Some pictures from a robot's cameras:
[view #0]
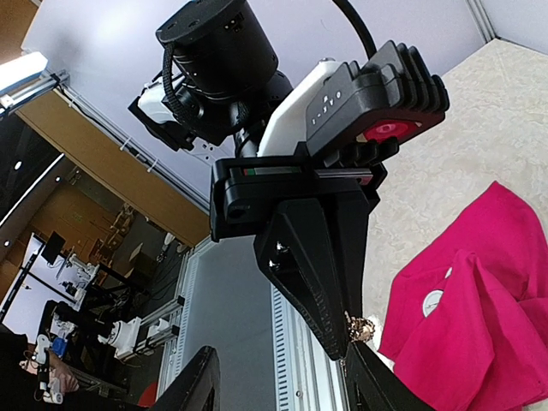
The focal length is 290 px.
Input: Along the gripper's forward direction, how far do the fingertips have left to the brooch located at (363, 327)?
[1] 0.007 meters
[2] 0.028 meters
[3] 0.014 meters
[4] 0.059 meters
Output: 2
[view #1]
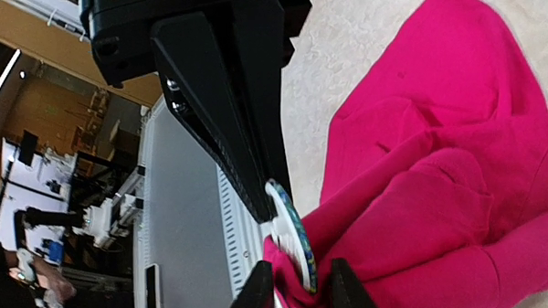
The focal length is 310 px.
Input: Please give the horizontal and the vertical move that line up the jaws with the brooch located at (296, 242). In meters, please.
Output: Left 0.000 meters, then up 0.017 meters.
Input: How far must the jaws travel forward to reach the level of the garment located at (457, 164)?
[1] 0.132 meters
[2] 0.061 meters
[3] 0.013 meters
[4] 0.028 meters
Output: 2
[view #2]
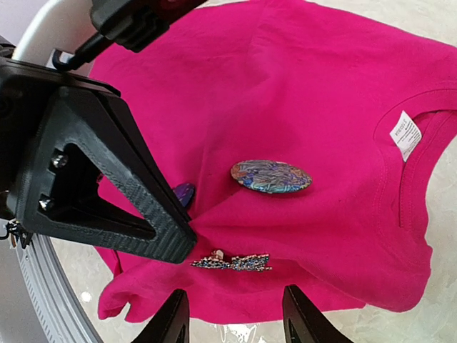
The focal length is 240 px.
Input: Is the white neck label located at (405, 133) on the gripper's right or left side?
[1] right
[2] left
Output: 1
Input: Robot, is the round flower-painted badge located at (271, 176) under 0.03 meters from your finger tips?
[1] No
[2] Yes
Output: 1
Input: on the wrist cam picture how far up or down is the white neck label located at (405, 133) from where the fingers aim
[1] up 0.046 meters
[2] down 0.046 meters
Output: 1
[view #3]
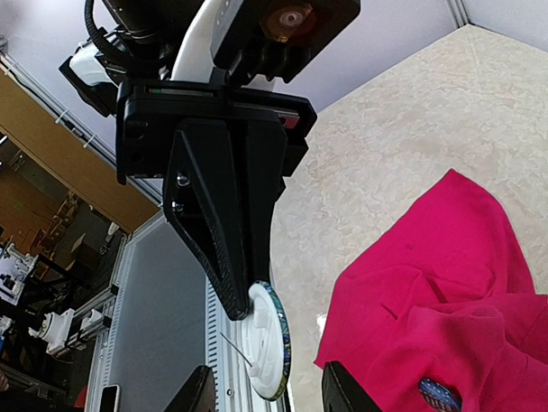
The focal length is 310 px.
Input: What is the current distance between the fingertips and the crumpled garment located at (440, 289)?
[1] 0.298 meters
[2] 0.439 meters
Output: 1
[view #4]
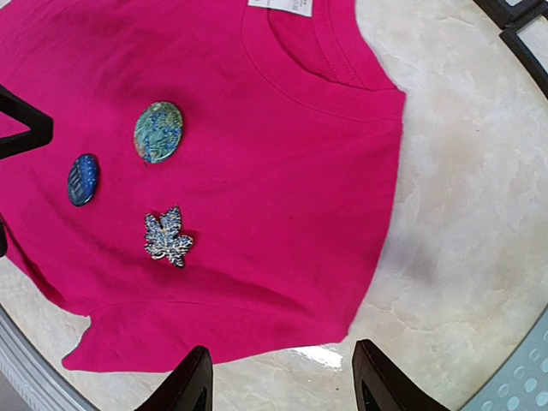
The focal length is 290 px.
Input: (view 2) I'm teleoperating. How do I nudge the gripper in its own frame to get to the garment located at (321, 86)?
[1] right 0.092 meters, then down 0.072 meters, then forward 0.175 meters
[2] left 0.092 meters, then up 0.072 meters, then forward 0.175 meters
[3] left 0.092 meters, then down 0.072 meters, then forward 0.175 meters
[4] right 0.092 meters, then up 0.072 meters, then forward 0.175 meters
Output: 4
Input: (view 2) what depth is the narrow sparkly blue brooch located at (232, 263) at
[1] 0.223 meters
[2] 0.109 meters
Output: 2
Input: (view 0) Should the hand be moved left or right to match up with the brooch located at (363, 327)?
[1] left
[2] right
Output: 2
